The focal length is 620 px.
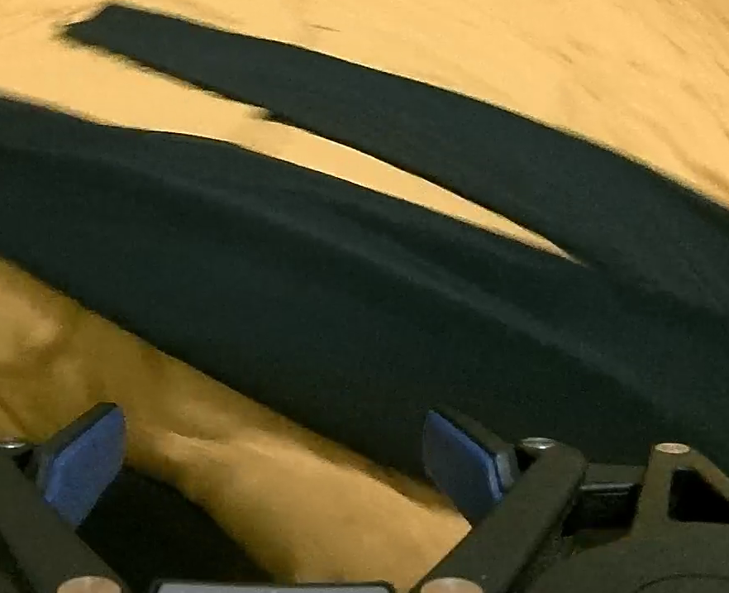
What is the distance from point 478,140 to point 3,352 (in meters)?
0.373

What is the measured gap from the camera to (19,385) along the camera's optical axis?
0.254 metres

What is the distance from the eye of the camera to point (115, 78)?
0.390 m

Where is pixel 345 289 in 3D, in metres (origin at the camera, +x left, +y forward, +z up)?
(0.009, 0.274, 0.003)

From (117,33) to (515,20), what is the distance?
19.97 inches

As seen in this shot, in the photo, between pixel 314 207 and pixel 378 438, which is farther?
pixel 314 207

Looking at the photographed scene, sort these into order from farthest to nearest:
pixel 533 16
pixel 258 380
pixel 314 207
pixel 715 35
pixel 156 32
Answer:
pixel 715 35 → pixel 533 16 → pixel 156 32 → pixel 314 207 → pixel 258 380

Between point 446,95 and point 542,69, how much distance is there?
0.578 ft

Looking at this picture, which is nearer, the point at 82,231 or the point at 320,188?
the point at 82,231

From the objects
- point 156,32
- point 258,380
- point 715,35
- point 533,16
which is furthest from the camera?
point 715,35

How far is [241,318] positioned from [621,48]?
2.532ft

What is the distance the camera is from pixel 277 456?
0.780ft

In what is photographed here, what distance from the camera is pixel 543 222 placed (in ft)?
1.342

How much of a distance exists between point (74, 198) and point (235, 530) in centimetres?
16.6

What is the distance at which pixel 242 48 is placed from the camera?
47.9 centimetres

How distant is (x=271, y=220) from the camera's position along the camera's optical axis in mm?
280

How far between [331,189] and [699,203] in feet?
1.213

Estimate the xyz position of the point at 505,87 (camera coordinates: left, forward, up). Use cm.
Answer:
(-14.1, 56.6, 19.9)

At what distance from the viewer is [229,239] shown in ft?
0.880

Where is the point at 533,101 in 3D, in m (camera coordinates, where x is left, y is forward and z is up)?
(-0.168, 0.564, 0.185)

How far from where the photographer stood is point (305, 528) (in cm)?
23.6

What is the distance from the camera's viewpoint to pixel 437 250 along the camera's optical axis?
0.327 meters

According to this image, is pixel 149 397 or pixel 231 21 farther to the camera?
pixel 231 21
